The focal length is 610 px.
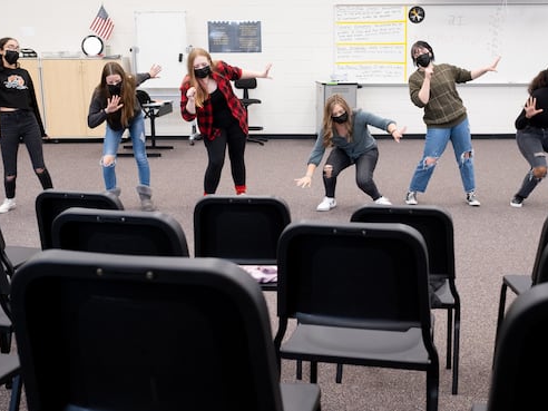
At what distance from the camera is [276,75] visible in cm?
1003

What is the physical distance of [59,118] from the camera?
32.7 ft

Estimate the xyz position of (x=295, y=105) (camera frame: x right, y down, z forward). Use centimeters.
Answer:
(36, -166, 1016)

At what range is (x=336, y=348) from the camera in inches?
75.9

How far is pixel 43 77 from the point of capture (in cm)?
978

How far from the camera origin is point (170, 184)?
6869mm

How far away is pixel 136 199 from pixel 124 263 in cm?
533

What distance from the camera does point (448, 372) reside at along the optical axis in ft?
8.47

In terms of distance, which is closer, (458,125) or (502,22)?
(458,125)

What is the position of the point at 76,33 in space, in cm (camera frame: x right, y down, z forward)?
(-320, -278, 999)

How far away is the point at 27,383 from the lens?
1112 mm

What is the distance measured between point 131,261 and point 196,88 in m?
4.01

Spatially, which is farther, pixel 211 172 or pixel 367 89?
pixel 367 89

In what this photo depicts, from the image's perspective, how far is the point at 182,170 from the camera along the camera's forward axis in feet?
25.1

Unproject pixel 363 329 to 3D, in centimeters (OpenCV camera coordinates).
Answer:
(28, 39, 191)

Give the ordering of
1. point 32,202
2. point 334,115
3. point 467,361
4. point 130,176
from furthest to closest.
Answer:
point 130,176
point 32,202
point 334,115
point 467,361

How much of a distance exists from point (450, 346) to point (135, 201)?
4.13m

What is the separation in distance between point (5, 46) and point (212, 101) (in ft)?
6.54

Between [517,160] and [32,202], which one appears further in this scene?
[517,160]

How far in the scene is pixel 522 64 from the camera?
31.5ft

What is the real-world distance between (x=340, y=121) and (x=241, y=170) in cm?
93

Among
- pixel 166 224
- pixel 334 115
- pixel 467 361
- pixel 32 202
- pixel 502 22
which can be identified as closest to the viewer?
pixel 166 224

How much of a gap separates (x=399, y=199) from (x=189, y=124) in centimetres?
519
